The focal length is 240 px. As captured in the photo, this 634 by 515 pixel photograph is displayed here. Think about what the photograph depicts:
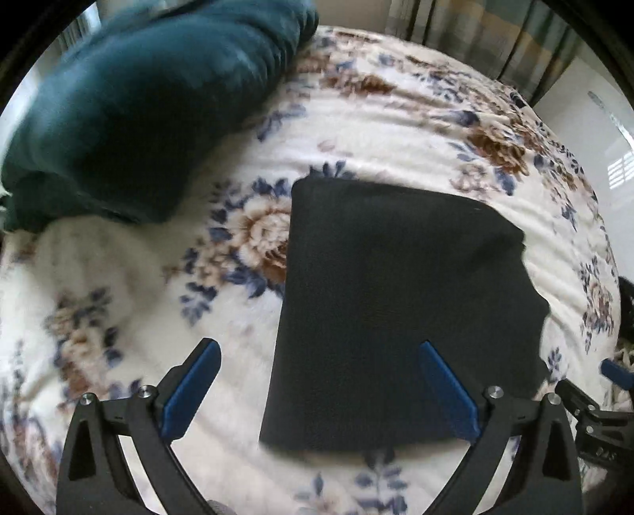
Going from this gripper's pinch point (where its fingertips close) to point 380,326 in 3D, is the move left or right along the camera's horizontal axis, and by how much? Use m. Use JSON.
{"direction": "right", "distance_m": 0.047}

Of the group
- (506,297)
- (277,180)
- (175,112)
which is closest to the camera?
(175,112)

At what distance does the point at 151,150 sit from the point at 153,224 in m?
0.11

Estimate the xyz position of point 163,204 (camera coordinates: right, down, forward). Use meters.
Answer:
(-0.157, -0.064, 0.200)

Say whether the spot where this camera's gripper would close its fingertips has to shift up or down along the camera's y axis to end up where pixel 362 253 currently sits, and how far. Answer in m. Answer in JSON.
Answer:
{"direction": "up", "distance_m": 0.047}

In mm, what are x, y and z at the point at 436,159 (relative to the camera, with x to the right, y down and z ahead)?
(165, -154, 291)

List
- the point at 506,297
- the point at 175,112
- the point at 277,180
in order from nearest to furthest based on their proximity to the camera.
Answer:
the point at 175,112, the point at 506,297, the point at 277,180

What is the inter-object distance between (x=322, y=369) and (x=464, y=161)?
0.34m

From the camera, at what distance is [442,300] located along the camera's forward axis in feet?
0.64

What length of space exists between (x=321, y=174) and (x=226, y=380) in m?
0.24

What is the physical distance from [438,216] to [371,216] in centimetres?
7.8

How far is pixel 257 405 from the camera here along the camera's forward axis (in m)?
0.18

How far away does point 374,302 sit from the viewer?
19.1 centimetres

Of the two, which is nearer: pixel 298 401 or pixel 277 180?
pixel 298 401

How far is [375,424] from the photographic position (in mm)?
158

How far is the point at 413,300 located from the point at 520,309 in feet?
0.44

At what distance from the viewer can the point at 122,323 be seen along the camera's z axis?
0.629 ft

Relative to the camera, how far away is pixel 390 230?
221 mm

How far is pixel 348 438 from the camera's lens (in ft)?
0.51

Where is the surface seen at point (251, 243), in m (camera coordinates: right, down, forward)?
(-0.069, -0.025, 0.236)

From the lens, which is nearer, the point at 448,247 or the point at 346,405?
the point at 346,405

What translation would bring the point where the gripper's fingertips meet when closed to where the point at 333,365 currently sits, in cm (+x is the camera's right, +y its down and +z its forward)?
(1.1, 3.9, 4.4)

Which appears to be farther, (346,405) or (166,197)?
(166,197)

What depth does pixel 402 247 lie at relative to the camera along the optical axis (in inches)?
8.41

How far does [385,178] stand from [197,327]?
263 mm

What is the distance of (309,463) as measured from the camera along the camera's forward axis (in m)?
0.16

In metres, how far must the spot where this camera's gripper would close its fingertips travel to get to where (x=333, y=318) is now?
0.06
